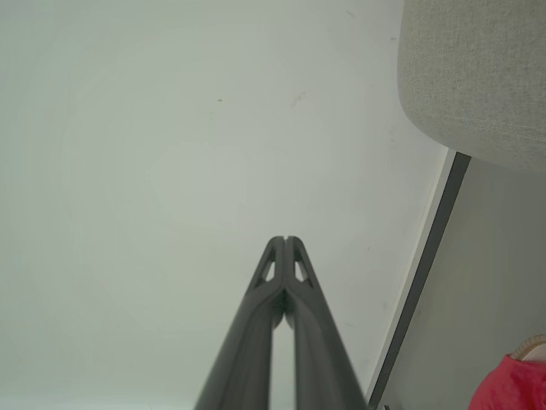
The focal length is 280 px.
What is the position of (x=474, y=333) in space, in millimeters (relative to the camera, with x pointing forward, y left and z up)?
(580, -467, -297)

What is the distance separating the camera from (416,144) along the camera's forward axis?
634 mm

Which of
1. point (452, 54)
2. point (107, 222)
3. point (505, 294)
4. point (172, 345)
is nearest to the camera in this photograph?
point (452, 54)

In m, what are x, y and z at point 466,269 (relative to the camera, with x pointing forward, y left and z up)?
(0.637, -0.477, -0.159)

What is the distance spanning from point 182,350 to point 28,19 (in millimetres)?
898

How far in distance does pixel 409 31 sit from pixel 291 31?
1.016 feet

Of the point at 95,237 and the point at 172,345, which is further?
the point at 172,345

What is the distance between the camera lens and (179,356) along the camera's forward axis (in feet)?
2.808

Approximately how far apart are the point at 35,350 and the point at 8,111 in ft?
2.401

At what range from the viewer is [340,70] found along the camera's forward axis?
1.926 ft

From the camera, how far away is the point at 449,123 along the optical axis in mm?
270

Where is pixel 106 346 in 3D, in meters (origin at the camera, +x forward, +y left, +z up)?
(0.842, 0.526, -0.445)

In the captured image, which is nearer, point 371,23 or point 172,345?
point 371,23

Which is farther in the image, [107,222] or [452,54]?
[107,222]

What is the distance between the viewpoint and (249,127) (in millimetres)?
627

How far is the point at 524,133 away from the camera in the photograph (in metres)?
0.184

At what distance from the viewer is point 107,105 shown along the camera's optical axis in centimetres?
61.6

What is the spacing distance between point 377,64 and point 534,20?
18.46 inches

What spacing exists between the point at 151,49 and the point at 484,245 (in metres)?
0.830

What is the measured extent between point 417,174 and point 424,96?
16.03 inches

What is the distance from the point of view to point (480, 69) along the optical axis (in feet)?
0.678

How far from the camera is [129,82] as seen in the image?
601 mm

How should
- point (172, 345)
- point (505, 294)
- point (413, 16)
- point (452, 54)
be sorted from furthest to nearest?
point (172, 345) → point (505, 294) → point (413, 16) → point (452, 54)
